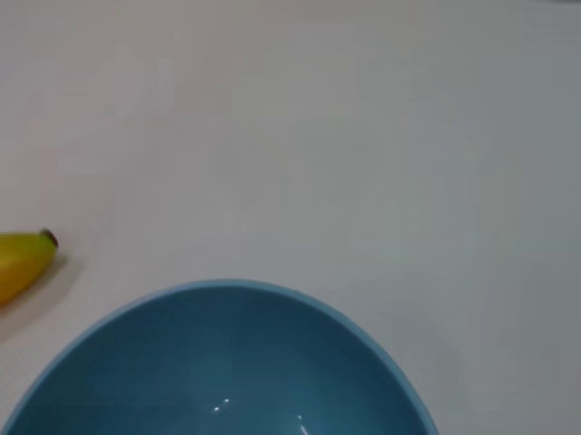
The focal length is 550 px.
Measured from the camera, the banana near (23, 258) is 307 millimetres away.
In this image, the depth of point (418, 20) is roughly 427 millimetres.
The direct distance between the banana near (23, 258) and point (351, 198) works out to 190 millimetres.
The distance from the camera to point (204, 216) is 341 millimetres.
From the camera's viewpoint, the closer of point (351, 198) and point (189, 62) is point (351, 198).
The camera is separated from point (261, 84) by 406 millimetres.
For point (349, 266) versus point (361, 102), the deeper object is point (361, 102).
